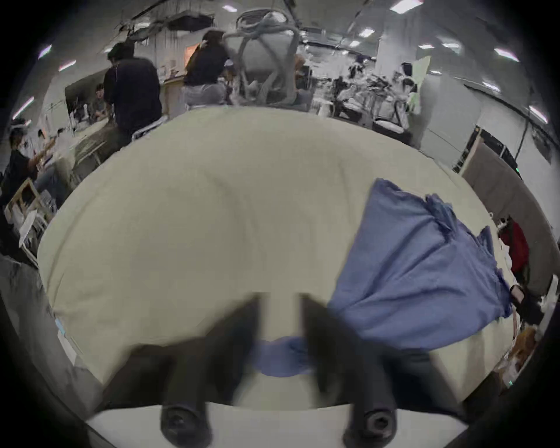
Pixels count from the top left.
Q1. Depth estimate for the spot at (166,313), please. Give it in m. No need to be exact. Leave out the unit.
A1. 0.15

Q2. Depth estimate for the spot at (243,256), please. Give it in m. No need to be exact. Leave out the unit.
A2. 0.21

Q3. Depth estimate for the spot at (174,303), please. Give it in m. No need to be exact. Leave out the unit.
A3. 0.16

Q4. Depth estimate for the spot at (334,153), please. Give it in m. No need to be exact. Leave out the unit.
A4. 0.45

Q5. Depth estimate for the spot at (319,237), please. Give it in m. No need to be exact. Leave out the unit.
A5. 0.24

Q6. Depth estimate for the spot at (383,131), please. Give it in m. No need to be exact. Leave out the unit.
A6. 2.08

